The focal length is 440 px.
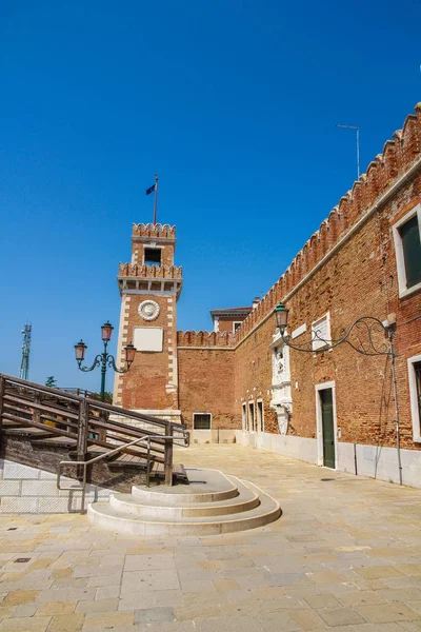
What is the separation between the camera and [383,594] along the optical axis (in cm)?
352

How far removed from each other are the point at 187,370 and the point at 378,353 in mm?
17989

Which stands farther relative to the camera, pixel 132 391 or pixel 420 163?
pixel 132 391

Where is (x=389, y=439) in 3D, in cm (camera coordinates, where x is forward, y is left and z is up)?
(924, -378, -260)

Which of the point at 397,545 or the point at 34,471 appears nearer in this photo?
the point at 397,545

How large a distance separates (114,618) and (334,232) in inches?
456

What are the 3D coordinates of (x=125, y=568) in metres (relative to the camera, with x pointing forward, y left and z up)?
(4.14, 0.80, -2.38)

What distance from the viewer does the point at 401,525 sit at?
5723mm

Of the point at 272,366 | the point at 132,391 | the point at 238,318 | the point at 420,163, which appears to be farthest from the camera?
the point at 238,318

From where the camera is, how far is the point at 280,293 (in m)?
18.3

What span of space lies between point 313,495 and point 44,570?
5.27 meters

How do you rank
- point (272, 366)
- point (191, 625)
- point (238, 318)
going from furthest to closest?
point (238, 318), point (272, 366), point (191, 625)

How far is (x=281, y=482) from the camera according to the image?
31.3ft

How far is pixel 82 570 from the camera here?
4.10 metres

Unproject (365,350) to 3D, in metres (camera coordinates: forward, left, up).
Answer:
(10.43, -3.69, -0.81)

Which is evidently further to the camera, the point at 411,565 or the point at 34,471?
the point at 34,471

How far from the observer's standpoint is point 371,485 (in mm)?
9016

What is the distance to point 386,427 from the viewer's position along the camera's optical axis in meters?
9.38

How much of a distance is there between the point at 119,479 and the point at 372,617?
181 inches

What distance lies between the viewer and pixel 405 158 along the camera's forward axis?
30.2 feet

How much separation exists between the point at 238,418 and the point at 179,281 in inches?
349

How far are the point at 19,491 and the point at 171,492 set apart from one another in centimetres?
241

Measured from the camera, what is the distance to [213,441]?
85.3 feet
